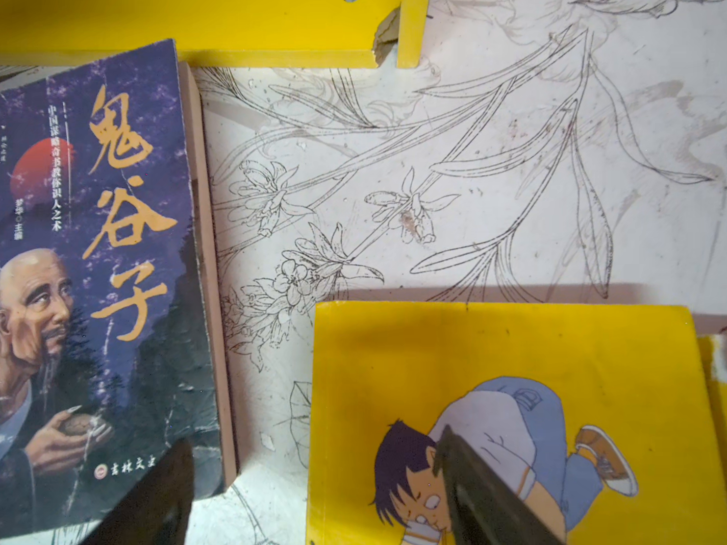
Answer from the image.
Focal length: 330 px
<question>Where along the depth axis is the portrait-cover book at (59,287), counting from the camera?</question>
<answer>14.2 cm</answer>
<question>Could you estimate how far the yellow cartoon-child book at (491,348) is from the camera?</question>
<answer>14.6 cm</answer>
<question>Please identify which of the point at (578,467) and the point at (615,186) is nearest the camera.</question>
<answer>the point at (578,467)</answer>
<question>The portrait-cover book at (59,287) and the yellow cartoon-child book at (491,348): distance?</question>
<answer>20.1 cm</answer>
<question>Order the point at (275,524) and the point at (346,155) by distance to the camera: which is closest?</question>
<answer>the point at (275,524)</answer>
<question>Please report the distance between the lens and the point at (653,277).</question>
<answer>16.7 cm</answer>
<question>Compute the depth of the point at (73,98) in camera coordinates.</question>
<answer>15.7 cm</answer>
